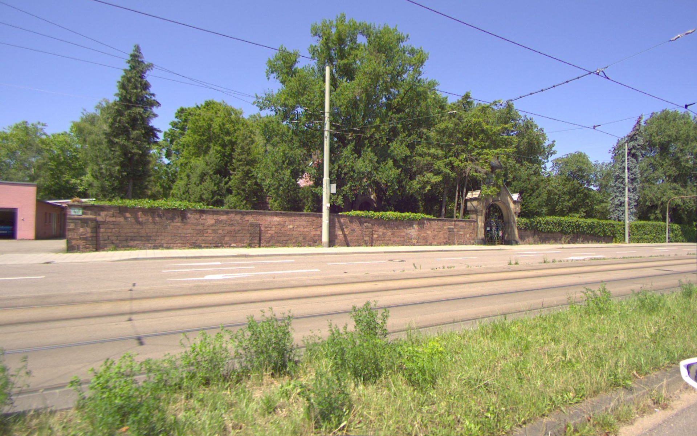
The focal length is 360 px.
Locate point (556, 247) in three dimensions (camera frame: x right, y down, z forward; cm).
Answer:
(1451, 183, 2528)

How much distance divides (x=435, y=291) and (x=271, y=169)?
69.1 feet

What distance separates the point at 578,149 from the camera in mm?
51191

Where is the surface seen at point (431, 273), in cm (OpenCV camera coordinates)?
(262, 165, 1168)

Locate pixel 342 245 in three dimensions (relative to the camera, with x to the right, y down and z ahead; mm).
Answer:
(-482, 1354, 20346)

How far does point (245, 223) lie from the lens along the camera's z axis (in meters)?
19.4

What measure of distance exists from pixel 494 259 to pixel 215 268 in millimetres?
12228

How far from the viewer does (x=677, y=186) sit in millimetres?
46125

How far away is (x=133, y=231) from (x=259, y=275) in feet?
31.0

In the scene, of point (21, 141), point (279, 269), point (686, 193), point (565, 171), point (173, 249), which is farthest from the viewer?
point (21, 141)

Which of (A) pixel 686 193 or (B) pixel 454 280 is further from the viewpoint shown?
(A) pixel 686 193

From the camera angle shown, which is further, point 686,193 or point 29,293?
point 686,193

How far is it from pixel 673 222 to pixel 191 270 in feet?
193

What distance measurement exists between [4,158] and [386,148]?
8548cm

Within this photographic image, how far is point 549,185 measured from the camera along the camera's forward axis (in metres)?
34.0

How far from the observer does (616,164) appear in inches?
1750

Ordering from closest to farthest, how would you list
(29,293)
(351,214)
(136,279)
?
(29,293)
(136,279)
(351,214)

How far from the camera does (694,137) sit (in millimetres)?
47402

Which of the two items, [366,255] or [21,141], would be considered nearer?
[366,255]

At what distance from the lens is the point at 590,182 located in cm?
5136

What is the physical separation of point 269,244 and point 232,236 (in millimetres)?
1960

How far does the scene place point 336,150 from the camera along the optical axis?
3064 centimetres

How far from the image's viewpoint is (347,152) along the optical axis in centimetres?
2803
